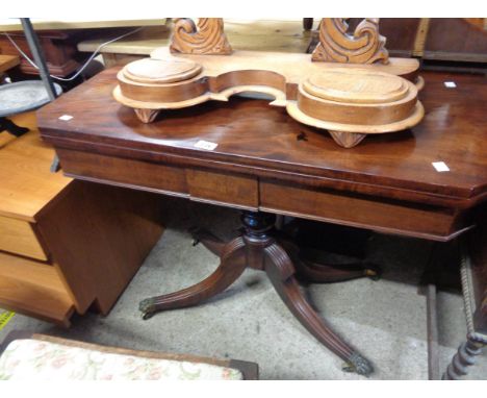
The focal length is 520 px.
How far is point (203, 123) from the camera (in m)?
1.115
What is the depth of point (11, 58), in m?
1.650
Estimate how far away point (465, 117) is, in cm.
107.8
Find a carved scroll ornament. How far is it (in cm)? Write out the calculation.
Position in the image: (350, 43)
Endpoints: (319, 41), (384, 44)
Apparent size = √((384 − 319)² + (44 − 41)²) = 65 px
Actual size ≈ 13.7 cm
Distance from the camera = focal length × actual size ÷ apparent size = 520 × 13.7 ÷ 65 = 109.6 cm
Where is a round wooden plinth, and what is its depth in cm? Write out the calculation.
Position in the image: (356, 104)
Endpoints: (287, 103), (421, 105)
Apparent size = √((421 − 287)² + (105 − 103)²) = 134 px
Actual size ≈ 25.0 cm
Distance from the camera = focal length × actual size ÷ apparent size = 520 × 25.0 ÷ 134 = 97.0 cm
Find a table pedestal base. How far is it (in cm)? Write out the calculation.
Position in the image: (279, 276)
Endpoints: (194, 237), (370, 366)
Apparent size = √((370 − 194)² + (366 − 237)²) = 218 px
Actual size ≈ 61.5 cm
Distance from the camera = focal length × actual size ÷ apparent size = 520 × 61.5 ÷ 218 = 146.7 cm
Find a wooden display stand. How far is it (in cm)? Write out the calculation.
Position in the image: (292, 79)
Endpoints: (124, 69), (419, 88)
Apparent size = √((419 − 124)² + (88 − 69)²) = 296 px
Actual size ≈ 61.3 cm
Distance from the camera = focal length × actual size ÷ apparent size = 520 × 61.3 ÷ 296 = 107.7 cm
